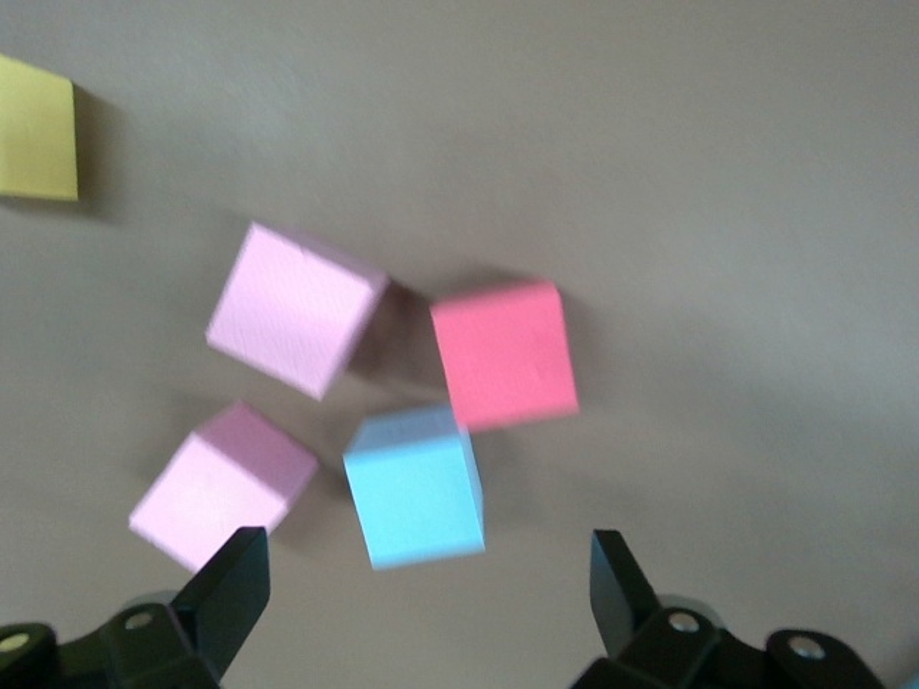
> Always grabbing the rightmost remaining item in view, which of the pinkish-red foam cube @ (503, 340) or the yellow block @ (36, 96) gets picked second?
the yellow block
> Suppose the image is cut down the middle and the two halves trade places. Would the pink block @ (237, 472) then sit in the right-hand half?
yes
> If the screen darkens row by row starting at the bottom, which of the pink block @ (237, 472) or the yellow block @ (36, 96) goes dark first?
the pink block
> Seen from the camera, does reaching the yellow block @ (36, 96) from its left put the hand between the pinkish-red foam cube @ (503, 340) and the yellow block @ (36, 96)?
no
> Tap the blue block @ (409, 460) on its side nearest the pink block @ (237, 472). Does it scoot right or left as the camera sees it?
right
